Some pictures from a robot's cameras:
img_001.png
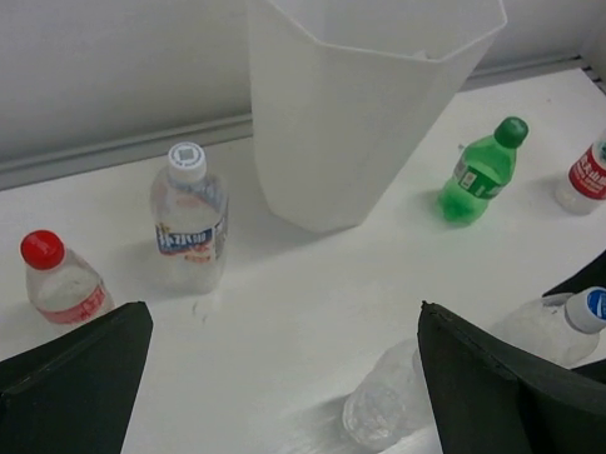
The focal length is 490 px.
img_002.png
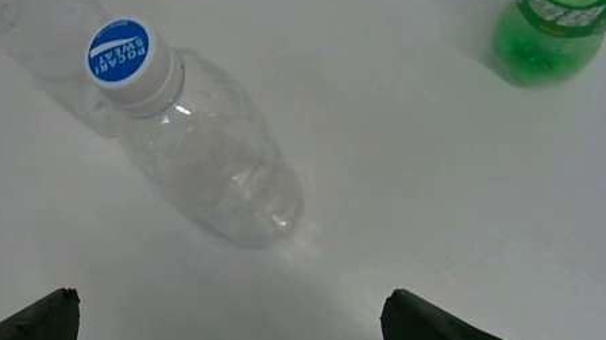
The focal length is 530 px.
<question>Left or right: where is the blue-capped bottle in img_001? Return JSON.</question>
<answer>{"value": "right"}</answer>
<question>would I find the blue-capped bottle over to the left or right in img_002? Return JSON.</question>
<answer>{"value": "left"}</answer>
